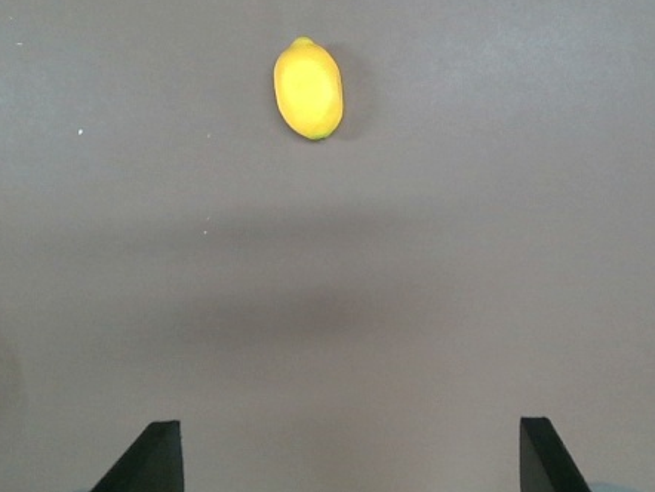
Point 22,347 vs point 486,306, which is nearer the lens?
Looks like point 486,306.
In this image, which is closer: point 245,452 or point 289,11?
Point 289,11, I think.
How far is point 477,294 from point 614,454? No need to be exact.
About 23 cm apart.
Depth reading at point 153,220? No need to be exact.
That's 61 cm.
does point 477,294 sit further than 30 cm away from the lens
Yes.
